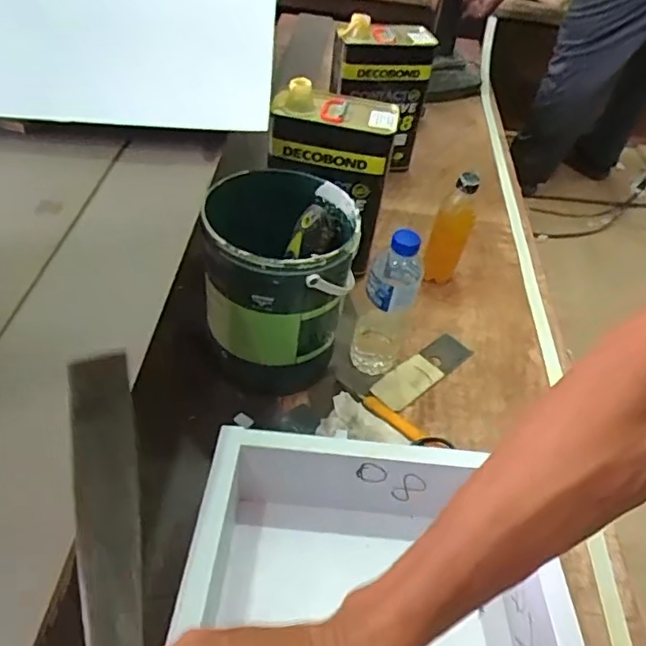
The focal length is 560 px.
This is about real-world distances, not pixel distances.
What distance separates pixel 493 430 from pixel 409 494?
19.2 centimetres

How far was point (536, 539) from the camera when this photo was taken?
0.932ft

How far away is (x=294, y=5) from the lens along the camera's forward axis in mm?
1575

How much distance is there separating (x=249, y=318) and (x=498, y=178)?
78.7 centimetres

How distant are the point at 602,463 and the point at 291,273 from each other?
0.352m

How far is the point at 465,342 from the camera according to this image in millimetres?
837

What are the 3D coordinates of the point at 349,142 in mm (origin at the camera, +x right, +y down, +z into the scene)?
(35, -235, 728)

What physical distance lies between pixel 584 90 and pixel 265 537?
150.6 cm

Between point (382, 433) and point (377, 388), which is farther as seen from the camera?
point (377, 388)

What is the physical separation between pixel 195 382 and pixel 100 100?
109.8cm

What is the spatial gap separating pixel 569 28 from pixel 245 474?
57.30 inches

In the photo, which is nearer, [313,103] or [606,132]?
[313,103]

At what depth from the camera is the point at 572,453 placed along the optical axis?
28.5 cm

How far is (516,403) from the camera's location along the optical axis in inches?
29.95

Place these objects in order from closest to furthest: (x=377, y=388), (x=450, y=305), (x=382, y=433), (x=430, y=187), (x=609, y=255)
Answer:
(x=382, y=433) < (x=377, y=388) < (x=450, y=305) < (x=430, y=187) < (x=609, y=255)

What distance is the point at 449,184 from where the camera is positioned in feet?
3.807

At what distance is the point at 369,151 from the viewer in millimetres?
741

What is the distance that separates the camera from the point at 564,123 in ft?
5.305

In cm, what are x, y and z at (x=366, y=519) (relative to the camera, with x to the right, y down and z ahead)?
(4.5, 20.7, 58.8)

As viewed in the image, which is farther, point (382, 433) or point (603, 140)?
point (603, 140)

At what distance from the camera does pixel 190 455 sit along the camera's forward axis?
64.8 centimetres

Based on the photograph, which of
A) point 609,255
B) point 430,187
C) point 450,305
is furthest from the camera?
point 609,255

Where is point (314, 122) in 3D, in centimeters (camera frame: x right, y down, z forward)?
(-1.1, -26.4, 73.3)
